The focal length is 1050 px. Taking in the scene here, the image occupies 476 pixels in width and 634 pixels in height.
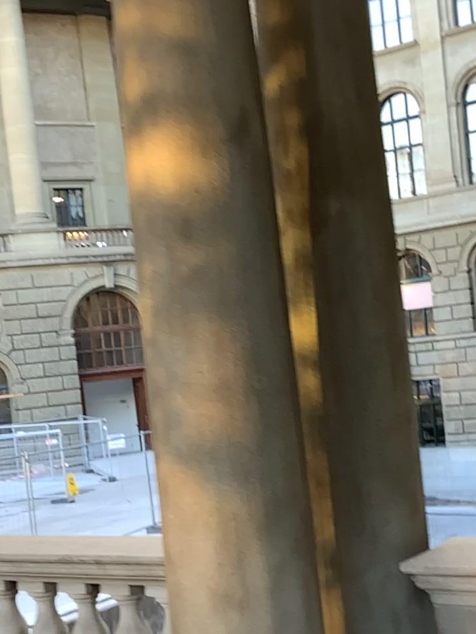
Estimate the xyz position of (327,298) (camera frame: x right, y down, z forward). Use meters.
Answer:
(0.27, -0.05, 3.21)

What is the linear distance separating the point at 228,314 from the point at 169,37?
71 cm

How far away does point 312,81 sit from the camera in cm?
324

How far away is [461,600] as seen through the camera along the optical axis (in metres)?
2.96

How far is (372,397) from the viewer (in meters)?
3.16

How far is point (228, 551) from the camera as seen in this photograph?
2607 millimetres

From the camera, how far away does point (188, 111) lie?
2.67 metres

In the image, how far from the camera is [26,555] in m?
4.14

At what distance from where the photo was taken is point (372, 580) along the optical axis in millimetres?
3135

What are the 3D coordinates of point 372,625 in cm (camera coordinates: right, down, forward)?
(41, 94, 312)

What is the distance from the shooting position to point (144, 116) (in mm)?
2701

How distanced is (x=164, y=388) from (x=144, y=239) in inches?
15.1

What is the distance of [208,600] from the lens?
2620mm

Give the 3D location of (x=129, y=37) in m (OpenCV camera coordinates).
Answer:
(-0.27, -0.71, 2.73)
